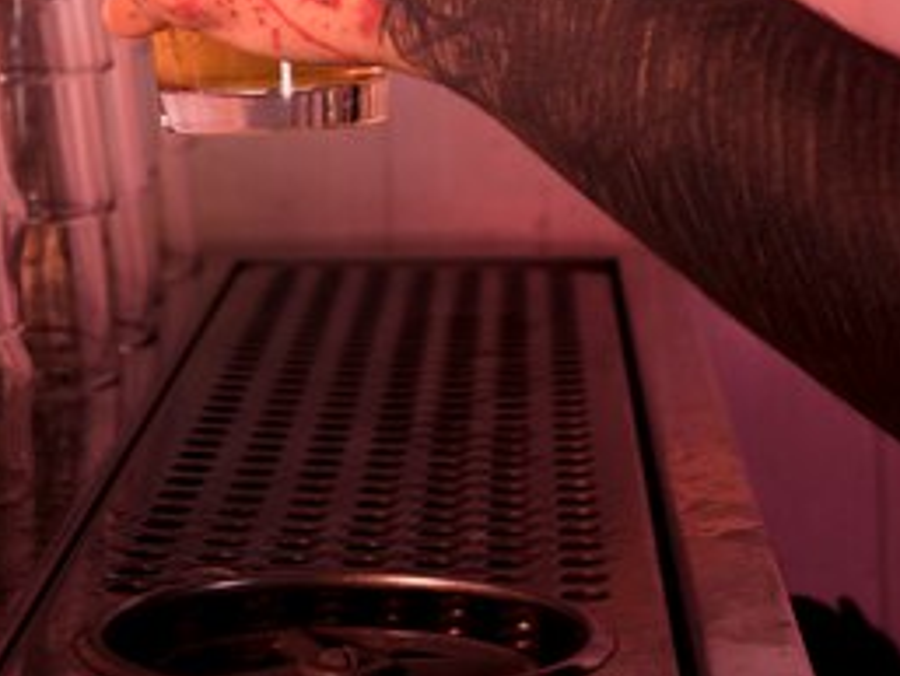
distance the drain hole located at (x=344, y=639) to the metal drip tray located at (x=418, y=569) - 3.9 cm.
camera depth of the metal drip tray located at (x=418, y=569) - 112.9 cm.
